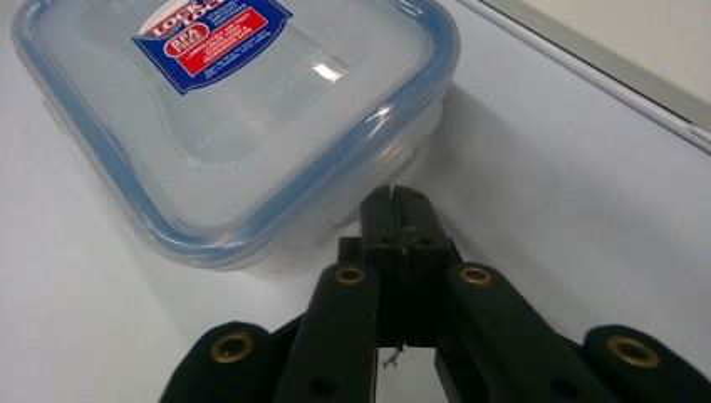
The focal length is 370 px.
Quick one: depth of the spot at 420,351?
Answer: Estimated at 10.5 cm.
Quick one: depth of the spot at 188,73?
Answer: Estimated at 10.4 cm.
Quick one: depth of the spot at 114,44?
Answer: Estimated at 10.7 cm.
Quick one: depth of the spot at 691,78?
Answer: Estimated at 11.6 cm.
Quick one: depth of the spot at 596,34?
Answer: Estimated at 12.8 cm.
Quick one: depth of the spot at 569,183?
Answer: Estimated at 12.3 cm.
